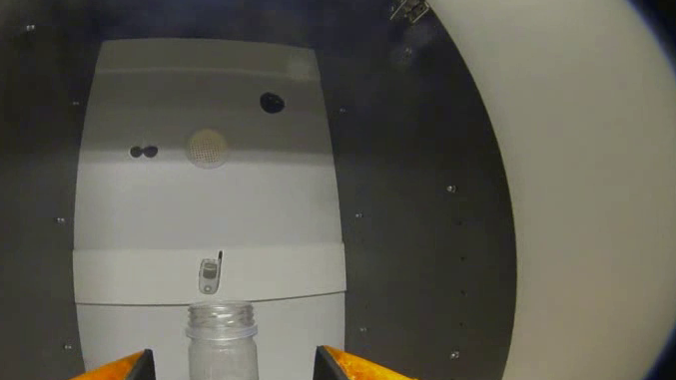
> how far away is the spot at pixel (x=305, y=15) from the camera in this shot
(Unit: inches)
15.7
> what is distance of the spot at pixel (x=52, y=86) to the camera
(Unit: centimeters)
19.9
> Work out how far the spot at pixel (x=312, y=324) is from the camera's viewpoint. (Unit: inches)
14.7
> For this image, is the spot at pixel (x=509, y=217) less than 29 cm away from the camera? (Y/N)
Y
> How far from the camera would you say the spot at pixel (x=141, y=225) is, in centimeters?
30.8
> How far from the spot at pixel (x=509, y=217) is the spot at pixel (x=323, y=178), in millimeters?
281
